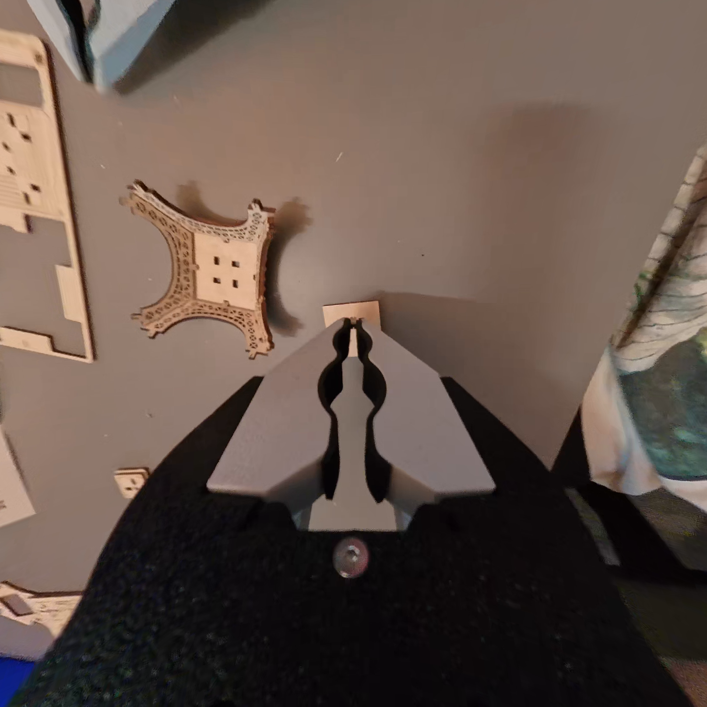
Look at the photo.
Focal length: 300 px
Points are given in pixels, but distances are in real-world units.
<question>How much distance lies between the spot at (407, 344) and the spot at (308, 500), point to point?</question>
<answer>12.0 centimetres</answer>
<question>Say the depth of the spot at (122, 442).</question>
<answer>22.3 centimetres</answer>
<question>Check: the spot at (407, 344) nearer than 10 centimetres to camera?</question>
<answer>no</answer>
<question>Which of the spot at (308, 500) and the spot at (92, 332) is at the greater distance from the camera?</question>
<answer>the spot at (92, 332)</answer>
